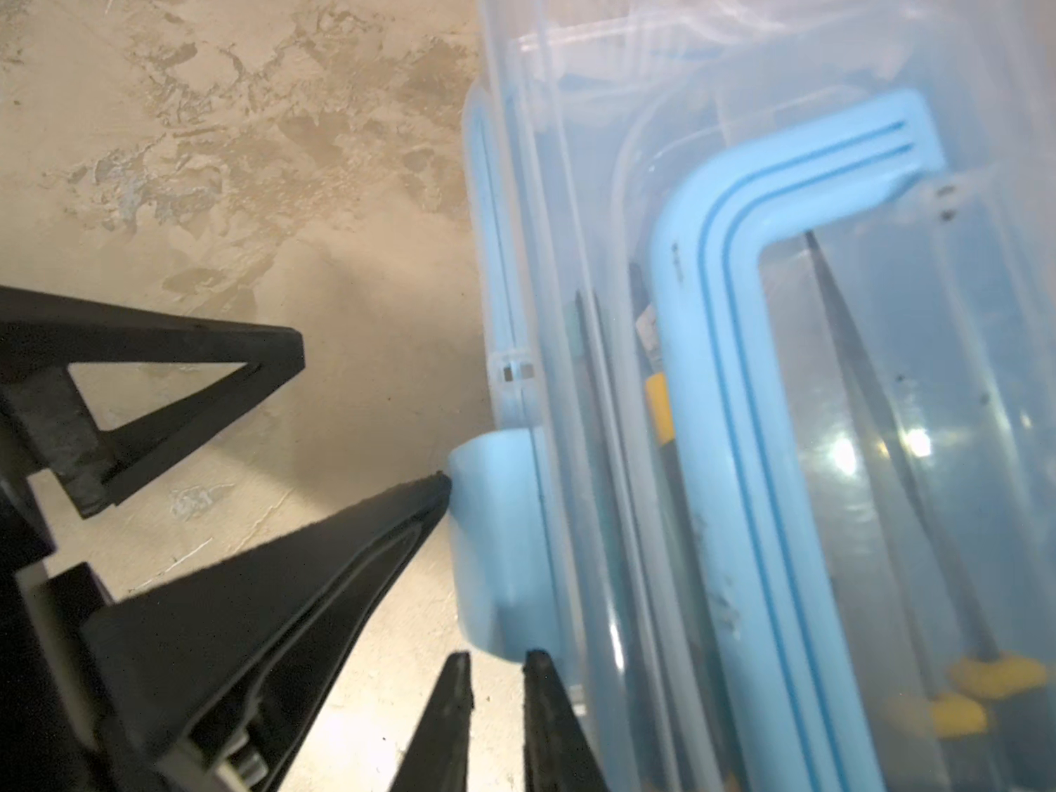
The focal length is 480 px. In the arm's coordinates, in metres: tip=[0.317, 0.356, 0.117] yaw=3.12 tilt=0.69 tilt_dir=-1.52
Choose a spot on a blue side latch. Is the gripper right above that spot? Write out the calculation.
Blue side latch: at (494, 540)
Spot straight below the gripper: (495, 672)
Offset right in the image ≈ 0.000 m
Offset up in the image ≈ 0.027 m
Image right, in the arm's axes = (cos(yaw), sin(yaw)) = (cos(3.12), sin(3.12)) = (-1.000, 0.022)
Image up, in the arm's axes = (-sin(yaw), cos(yaw)) = (-0.022, -1.000)
Move = offset right · image right + offset up · image up = 0.000 · (-1.000, 0.022) + 0.027 · (-0.022, -1.000) = (-0.001, -0.027) m
Goal = tip + move = (0.317, 0.356) + (-0.001, -0.027) = (0.316, 0.329) m
Length of the move = √((-0.001)² + (-0.027)²) = 0.027 m
Lined up (within 0.02 m)? 0.027 ≥ 0.02, so no
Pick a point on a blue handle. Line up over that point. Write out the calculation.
Blue handle: at (706, 291)
Spot straight below the gripper: (495, 672)
Offset right in the image ≈ 0.041 m
Offset up in the image ≈ 0.068 m
Image right, in the arm's axes = (cos(yaw), sin(yaw)) = (cos(3.12), sin(3.12)) = (-1.000, 0.022)
Image up, in the arm's axes = (-sin(yaw), cos(yaw)) = (-0.022, -1.000)
Move = offset right · image right + offset up · image up = 0.041 · (-1.000, 0.022) + 0.068 · (-0.022, -1.000) = (-0.042, -0.067) m
Goal = tip + move = (0.317, 0.356) + (-0.042, -0.067) = (0.275, 0.289) m
Length of the move = √((-0.042)² + (-0.067)²) = 0.079 m
Already lined up (within 0.02 m)? 0.079 ≥ 0.02, so no
